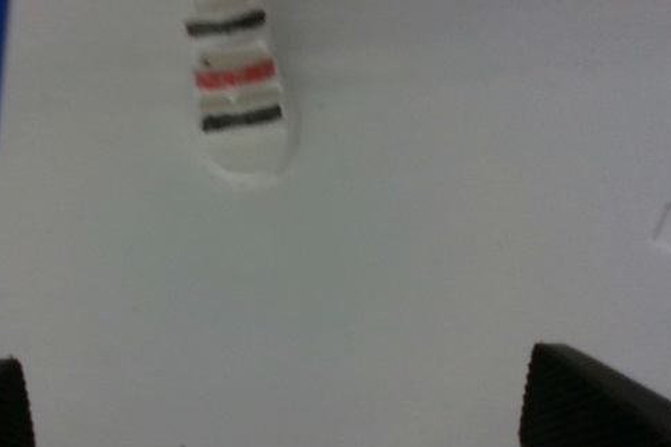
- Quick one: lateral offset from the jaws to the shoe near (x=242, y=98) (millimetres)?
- 12 millimetres to the left
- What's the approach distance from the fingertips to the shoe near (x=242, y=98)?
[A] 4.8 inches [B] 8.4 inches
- B
